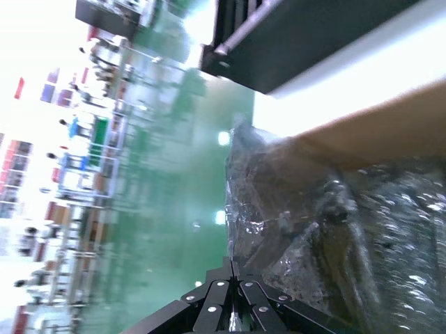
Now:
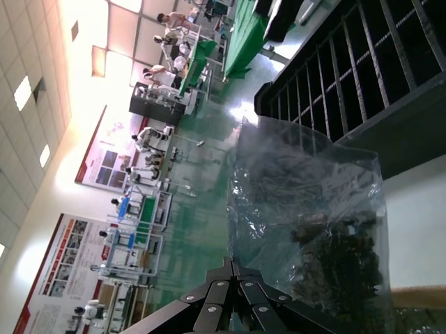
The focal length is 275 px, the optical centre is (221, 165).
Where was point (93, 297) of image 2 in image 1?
[46, 218]
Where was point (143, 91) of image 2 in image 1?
out of view
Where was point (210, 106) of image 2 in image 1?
[168, 18]
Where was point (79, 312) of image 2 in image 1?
[32, 232]
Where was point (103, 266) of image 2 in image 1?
[54, 188]
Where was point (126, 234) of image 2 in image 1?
[77, 157]
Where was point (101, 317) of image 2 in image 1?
[56, 236]
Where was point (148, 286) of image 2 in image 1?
[105, 207]
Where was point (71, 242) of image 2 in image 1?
[14, 164]
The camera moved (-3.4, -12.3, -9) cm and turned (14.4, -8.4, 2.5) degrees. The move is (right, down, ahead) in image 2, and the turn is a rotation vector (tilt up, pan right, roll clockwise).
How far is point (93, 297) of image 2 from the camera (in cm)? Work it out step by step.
In image 1: (46, 218)
Lens distortion: small
Without the rotation = (46, 218) rotated by (-14.4, 8.4, -2.5) degrees = (90, 295)
Shift in x = 90 - 93 = -3 px, too small to triangulate
Depth by eye: about 685.0 cm
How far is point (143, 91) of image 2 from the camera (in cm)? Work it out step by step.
In image 1: out of view, so can't triangulate
Depth by eye: about 764.9 cm
